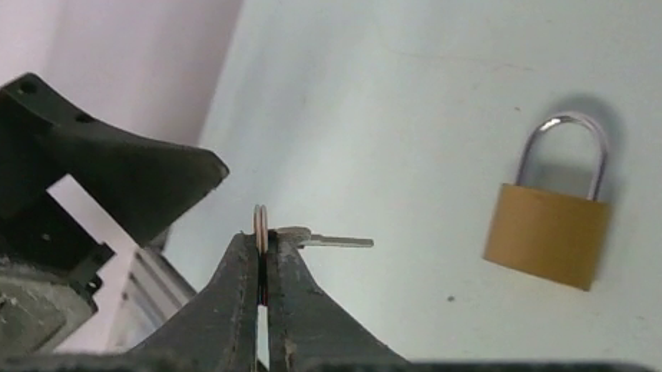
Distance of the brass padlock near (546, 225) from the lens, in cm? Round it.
35 cm.

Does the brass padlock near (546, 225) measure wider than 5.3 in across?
No.

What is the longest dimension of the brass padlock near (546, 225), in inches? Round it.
It comes to about 4 in.

